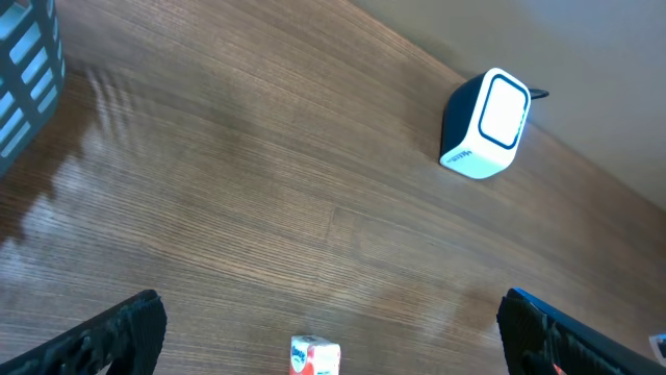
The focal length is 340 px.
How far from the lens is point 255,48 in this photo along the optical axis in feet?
1.220

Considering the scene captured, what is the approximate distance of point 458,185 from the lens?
47.3 centimetres

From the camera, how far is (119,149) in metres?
0.288

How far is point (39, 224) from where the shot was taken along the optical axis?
0.828 ft

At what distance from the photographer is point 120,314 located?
0.253 ft

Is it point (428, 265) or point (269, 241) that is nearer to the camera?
point (269, 241)

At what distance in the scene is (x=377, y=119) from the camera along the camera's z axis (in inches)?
16.94

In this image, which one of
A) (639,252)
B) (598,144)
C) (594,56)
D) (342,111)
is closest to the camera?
(342,111)

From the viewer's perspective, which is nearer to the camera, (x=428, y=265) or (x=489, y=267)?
(x=428, y=265)

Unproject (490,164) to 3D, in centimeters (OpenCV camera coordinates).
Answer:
(20.6, -3.3, 44.2)

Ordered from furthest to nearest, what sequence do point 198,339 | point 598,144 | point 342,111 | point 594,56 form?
point 598,144
point 594,56
point 342,111
point 198,339

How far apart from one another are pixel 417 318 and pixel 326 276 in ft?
0.419

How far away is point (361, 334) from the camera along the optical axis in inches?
13.95

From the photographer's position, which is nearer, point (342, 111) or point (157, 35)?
point (157, 35)

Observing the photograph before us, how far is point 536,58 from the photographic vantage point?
1.582 ft

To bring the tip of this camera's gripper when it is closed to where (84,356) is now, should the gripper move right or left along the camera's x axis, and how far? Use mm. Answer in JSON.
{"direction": "left", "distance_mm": 48}

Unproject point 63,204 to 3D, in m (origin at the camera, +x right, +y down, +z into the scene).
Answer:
(-0.211, 0.012, 0.262)

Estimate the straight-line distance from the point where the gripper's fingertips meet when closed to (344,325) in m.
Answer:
0.275

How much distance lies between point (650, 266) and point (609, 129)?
0.331 metres

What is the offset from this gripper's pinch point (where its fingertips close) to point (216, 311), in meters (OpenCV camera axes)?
(-0.102, 0.074, 0.200)

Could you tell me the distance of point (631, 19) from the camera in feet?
1.315

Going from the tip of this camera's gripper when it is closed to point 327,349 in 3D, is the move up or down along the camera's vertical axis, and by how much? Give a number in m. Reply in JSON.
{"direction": "down", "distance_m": 0.099}

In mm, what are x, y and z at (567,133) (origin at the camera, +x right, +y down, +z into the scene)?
(426, -100, 609)

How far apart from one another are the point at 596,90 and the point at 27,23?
65.7 cm

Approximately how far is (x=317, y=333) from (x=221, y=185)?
173mm

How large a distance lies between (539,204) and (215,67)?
1.727ft

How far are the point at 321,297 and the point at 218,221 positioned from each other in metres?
0.127
